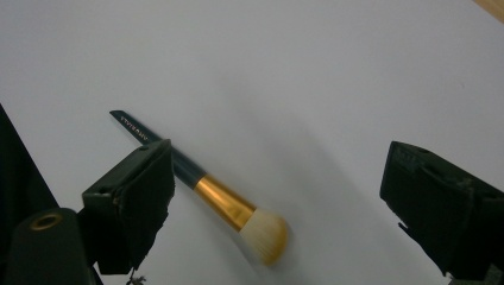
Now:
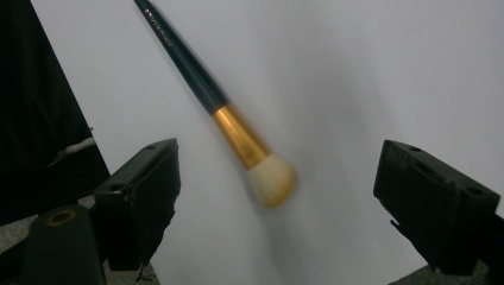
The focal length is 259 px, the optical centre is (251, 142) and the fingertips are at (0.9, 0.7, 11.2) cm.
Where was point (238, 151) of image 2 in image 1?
[225, 214]
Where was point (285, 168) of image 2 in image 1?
[275, 217]
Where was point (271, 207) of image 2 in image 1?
[272, 261]
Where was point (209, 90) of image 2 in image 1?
[187, 167]
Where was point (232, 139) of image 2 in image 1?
[217, 204]
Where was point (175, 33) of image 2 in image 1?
[148, 129]
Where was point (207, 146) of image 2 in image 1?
[195, 221]
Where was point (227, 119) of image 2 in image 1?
[208, 187]
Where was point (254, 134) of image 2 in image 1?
[237, 195]
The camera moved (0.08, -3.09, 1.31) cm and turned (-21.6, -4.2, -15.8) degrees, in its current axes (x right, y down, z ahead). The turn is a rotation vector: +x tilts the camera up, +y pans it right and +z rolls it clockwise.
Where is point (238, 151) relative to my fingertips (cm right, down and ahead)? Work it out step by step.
In image 1: (225, 214)
Lens distortion: small
Without the rotation = (225, 214) rotated by (21.6, 4.2, 15.8) degrees = (240, 109)
Parallax in y = 109 − 151 = -42 px
Pixels from centre = 109 − 142 = -33 px
Depth = (focal length × move down − pixels from centre × move ahead) / parallax = (259 × (-3.09) − (-33) × 1.31) / (-42) = (-800.31 − (-43.23)) / (-42) = -757.08 / (-42) = 18.0 cm
Right of the camera = (x − centre x) × depth / focal length = (238 − 251) × 18.0 / 259 = -0.9 cm
Down from the camera = (y − centre y) × depth / focal length = (151 − 142) × 18.0 / 259 = 0.6 cm
From the fingertips = (right, down, depth) − fingertips = (-0.9, 0.6, 18.0) − (0.9, 0.7, 11.2) = (-1.8, -0.1, 6.8) cm
Between the fingers? no
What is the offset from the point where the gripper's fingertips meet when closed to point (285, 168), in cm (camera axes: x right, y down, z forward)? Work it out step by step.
In image 1: (275, 217)
Lens distortion: small
Without the rotation = (275, 217) rotated by (21.6, 4.2, 15.8) degrees = (285, 125)
Parallax in y = 125 − 168 = -43 px
Pixels from centre = 125 − 142 = -17 px
Depth = (focal length × move down − pixels from centre × move ahead) / parallax = (259 × (-3.09) − (-17) × 1.31) / (-43) = (-800.31 − (-22.27)) / (-43) = -778.04 / (-43) = 18.1 cm
Right of the camera = (x − centre x) × depth / focal length = (285 − 251) × 18.1 / 259 = 2.4 cm
Down from the camera = (y − centre y) × depth / focal length = (168 − 142) × 18.1 / 259 = 1.8 cm
From the fingertips = (right, down, depth) − fingertips = (2.4, 1.8, 18.1) − (0.9, 0.7, 11.2) = (1.5, 1.1, 6.9) cm
Between the fingers? no
